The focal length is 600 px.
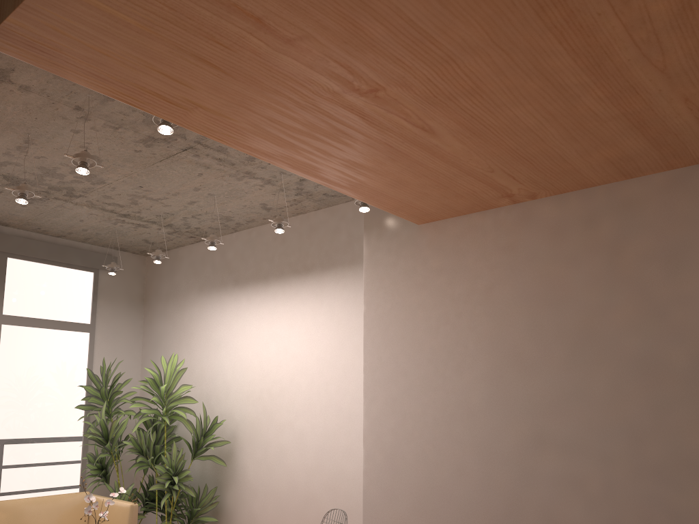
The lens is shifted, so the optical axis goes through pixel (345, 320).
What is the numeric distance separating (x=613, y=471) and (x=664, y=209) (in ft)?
4.34

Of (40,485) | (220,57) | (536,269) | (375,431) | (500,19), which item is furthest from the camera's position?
(40,485)

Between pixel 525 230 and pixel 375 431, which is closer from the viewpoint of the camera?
pixel 525 230

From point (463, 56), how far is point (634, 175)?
1.50 m

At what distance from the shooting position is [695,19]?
1816 mm

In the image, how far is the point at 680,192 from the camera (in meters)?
2.94

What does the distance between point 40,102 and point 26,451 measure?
393cm

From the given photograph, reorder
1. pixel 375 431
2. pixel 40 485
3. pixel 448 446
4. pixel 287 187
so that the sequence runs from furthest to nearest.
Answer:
pixel 40 485
pixel 287 187
pixel 375 431
pixel 448 446

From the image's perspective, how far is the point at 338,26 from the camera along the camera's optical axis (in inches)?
73.5

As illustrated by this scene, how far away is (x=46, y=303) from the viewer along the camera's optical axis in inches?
252

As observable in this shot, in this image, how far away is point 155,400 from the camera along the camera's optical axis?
5485mm

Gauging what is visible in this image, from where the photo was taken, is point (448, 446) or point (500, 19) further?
point (448, 446)

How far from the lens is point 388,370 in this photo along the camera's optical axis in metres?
3.95

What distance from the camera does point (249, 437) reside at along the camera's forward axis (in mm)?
5815

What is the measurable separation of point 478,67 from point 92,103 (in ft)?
8.24

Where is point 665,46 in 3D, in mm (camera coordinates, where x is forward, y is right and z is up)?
(1954, 1039, 888)

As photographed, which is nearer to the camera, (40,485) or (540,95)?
(540,95)

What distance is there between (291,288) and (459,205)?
96.9 inches

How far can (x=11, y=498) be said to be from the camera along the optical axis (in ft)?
19.6

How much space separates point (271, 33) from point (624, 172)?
1.99 m

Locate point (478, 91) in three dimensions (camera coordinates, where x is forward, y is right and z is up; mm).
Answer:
(2241, 496, 854)

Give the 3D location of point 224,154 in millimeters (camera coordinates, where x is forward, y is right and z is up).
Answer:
(4318, -866, 1190)

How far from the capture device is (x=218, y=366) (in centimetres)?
624
